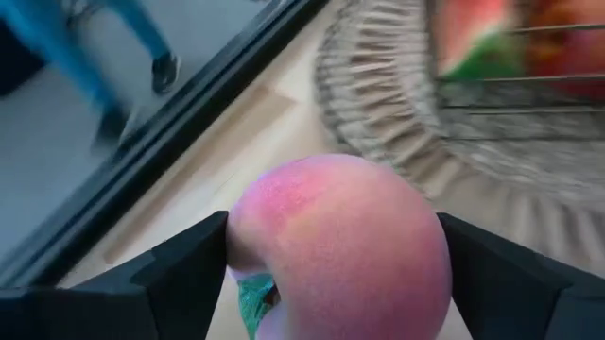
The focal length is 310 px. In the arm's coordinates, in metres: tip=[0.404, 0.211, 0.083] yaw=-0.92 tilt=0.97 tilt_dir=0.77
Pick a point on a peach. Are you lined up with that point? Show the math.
Peach: at (340, 246)
Where the gripper would land, going straight down: (333, 226)
Gap right in the image ~ 0.004 m
Gap up in the image ~ -0.018 m
Image right, in the arm's axes = (cos(yaw), sin(yaw)) = (cos(-0.92), sin(-0.92)) = (0.606, -0.796)
Image up, in the arm's axes = (-sin(yaw), cos(yaw)) = (0.796, 0.606)
Move = gap right * image right + gap up * image up = 0.004 * (0.606, -0.796) + (-0.018) * (0.796, 0.606) = (-0.012, -0.014) m
Target = tip + move = (0.404, 0.211) + (-0.012, -0.014) = (0.392, 0.197) m
Length of the move = sqrt((-0.012)**2 + (-0.014)**2) = 0.018 m
Lined up (within 0.02 m)? 0.018 < 0.02, so yes
